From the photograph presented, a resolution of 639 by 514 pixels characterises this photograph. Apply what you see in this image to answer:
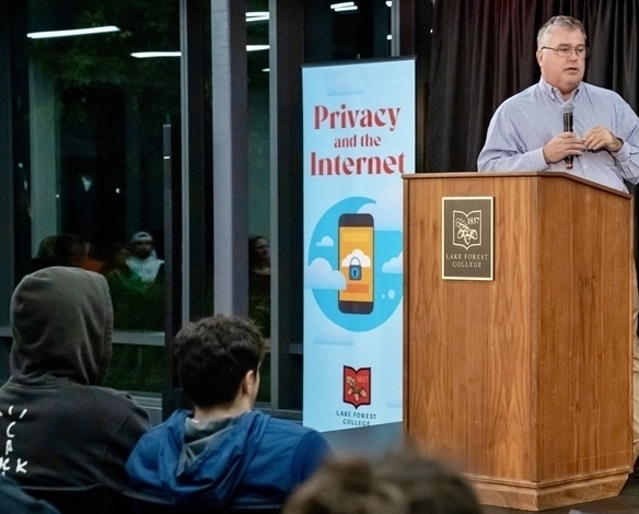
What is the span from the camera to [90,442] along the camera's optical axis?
177 inches

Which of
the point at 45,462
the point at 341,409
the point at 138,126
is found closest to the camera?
the point at 45,462

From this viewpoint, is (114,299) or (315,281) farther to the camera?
(114,299)

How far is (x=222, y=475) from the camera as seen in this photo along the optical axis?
412cm

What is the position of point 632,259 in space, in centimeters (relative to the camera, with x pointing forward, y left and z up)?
(607, -98, -1)

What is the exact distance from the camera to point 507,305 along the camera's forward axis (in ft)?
17.6

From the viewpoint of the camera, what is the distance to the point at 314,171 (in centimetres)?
1089

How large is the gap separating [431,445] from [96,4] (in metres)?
7.81

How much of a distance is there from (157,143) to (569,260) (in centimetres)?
728

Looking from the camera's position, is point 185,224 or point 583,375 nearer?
point 583,375

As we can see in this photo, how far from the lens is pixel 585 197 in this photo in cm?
557

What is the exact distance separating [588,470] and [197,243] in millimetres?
6880

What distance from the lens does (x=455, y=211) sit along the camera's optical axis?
545 centimetres

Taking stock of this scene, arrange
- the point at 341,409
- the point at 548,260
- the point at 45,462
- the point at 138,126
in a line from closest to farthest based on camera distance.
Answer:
the point at 45,462 < the point at 548,260 < the point at 341,409 < the point at 138,126

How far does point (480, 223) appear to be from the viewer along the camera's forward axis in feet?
17.6

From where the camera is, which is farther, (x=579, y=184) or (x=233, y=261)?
(x=233, y=261)

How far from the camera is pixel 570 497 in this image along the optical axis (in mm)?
5586

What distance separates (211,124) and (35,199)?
1.85 m

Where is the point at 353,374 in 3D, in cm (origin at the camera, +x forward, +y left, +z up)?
(1053, -19, -64)

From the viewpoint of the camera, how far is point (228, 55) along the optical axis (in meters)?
10.7

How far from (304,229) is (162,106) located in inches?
76.1

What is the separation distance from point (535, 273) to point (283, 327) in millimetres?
6564

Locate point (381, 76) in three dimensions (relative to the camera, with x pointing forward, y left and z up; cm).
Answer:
(1032, -33, 96)
